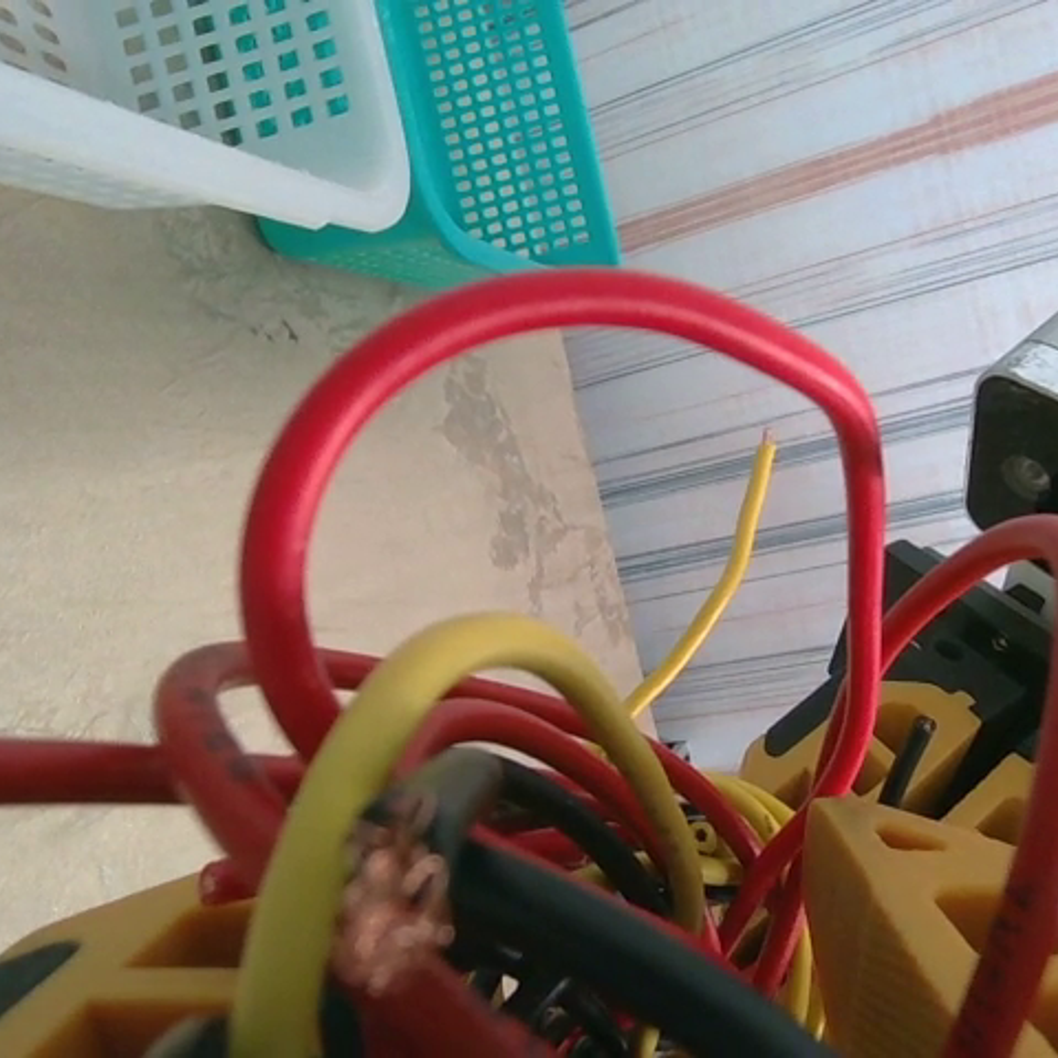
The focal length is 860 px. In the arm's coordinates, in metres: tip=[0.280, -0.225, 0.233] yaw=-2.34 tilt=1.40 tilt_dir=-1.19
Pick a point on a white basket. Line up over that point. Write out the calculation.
White basket: pixel (80, 131)
Going straight down, the gripper lands at: (615, 837)
Error right in the image: about -0.048 m
Error up in the image: about 0.149 m
Image right, in the arm's axes = (cos(yaw), sin(yaw)) = (cos(-2.34), sin(-2.34)) = (-0.696, -0.718)
Image up, in the arm's axes = (-sin(yaw), cos(yaw)) = (0.718, -0.696)
Move = error right * image right + error up * image up = -0.048 * (-0.696, -0.718) + 0.149 * (0.718, -0.696) = (0.140, -0.069) m
Target = tip + move = (0.280, -0.225) + (0.140, -0.069) = (0.420, -0.294) m
Distance to move = sqrt(0.140^2 + (-0.069)^2) = 0.156 m
Lined up before moving (within 0.02 m)? 0.156 >= 0.02, so no
